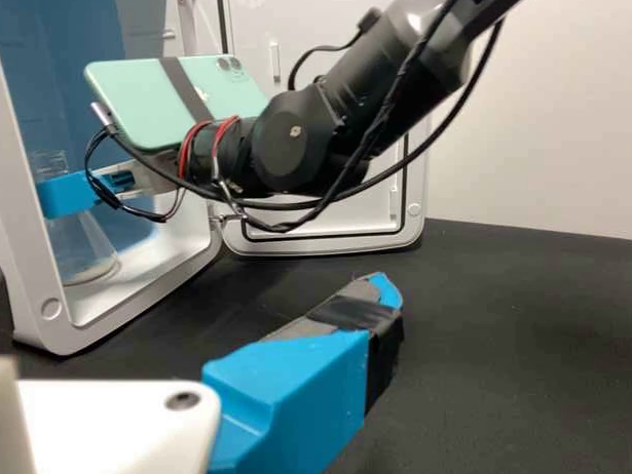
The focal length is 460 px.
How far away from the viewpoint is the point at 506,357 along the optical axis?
1.321ft

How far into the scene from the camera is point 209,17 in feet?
1.70

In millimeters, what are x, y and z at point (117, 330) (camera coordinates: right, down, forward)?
(-200, 95, 465)

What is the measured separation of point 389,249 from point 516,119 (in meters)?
0.26

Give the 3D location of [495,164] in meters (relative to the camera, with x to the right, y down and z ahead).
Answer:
(0.267, -0.107, 0.690)

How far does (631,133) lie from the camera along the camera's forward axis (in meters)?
0.61

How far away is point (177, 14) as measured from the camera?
1.660 feet

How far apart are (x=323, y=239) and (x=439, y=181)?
239 mm

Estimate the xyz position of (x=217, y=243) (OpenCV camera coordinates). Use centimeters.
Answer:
(-13.3, 0.9, 61.5)

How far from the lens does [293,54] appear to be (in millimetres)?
538

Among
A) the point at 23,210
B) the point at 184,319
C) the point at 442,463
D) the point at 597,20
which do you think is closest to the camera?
the point at 442,463

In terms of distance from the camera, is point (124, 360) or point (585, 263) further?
point (585, 263)

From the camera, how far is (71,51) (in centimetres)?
56.6

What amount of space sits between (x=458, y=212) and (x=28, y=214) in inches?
22.99

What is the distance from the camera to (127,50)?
1.775 feet

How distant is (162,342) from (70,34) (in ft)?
1.28

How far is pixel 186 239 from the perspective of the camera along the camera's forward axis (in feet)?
1.99

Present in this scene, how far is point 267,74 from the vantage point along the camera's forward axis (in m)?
0.55

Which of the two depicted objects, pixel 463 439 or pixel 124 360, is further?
pixel 124 360

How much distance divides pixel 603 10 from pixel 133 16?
0.56 metres

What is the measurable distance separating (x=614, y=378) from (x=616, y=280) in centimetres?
19.3

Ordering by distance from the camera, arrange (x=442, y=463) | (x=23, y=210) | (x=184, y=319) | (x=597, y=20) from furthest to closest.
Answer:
(x=597, y=20) > (x=184, y=319) > (x=23, y=210) > (x=442, y=463)
